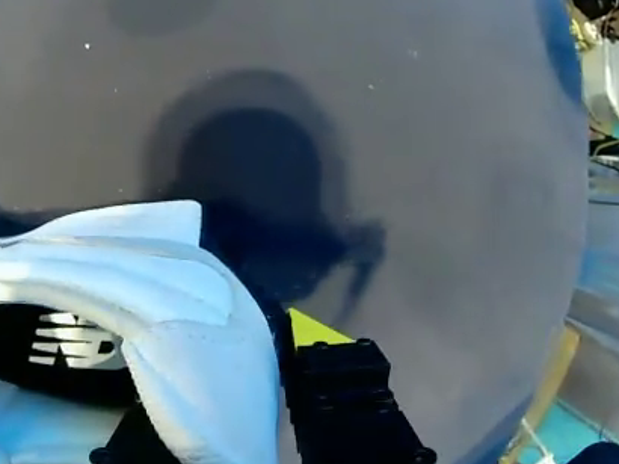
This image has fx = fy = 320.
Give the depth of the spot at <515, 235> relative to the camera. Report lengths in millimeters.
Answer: Looks like 195mm.
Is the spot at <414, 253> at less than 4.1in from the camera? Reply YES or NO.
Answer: NO.
